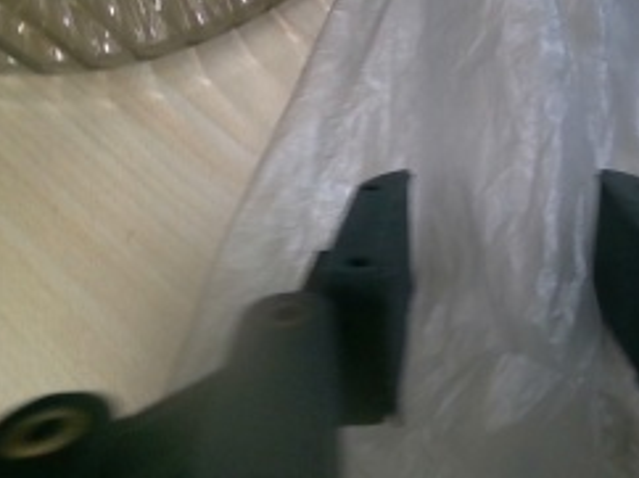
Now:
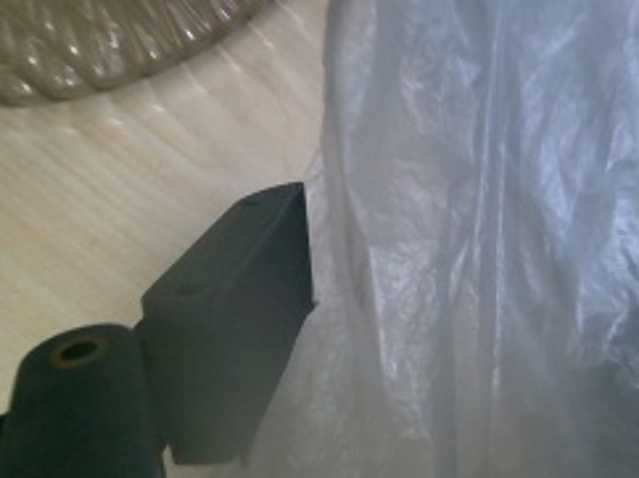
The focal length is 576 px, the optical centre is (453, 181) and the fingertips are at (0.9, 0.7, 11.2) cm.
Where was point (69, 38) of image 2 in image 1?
out of view
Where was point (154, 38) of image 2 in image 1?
out of view
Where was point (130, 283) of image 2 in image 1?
[168, 282]
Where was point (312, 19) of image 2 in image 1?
out of view
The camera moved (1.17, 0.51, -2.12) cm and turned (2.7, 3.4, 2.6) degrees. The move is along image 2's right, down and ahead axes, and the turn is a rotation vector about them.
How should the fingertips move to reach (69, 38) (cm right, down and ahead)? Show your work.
Same point in image 1: out of view, so can't triangulate
Depth ≈ 14.1 cm
Right of the camera = (x - centre x) * depth / focal length = (69 - 453) * 14.1 / 576 = -9.4 cm
Down from the camera = (y - centre y) * depth / focal length = (38 - 181) * 14.1 / 576 = -3.5 cm
Offset = (right, down, depth) - fingertips = (-9.4, -3.5, 14.1) - (0.9, 0.7, 11.2) = (-10.3, -4.2, 2.9) cm
Between the fingers? no
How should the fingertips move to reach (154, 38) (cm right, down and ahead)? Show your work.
Same point in image 1: out of view, so can't triangulate
Depth ≈ 15.0 cm
Right of the camera = (x - centre x) * depth / focal length = (154 - 453) * 15.0 / 576 = -7.8 cm
Down from the camera = (y - centre y) * depth / focal length = (38 - 181) * 15.0 / 576 = -3.7 cm
Offset = (right, down, depth) - fingertips = (-7.8, -3.7, 15.0) - (0.9, 0.7, 11.2) = (-8.7, -4.4, 3.8) cm
Between the fingers? no
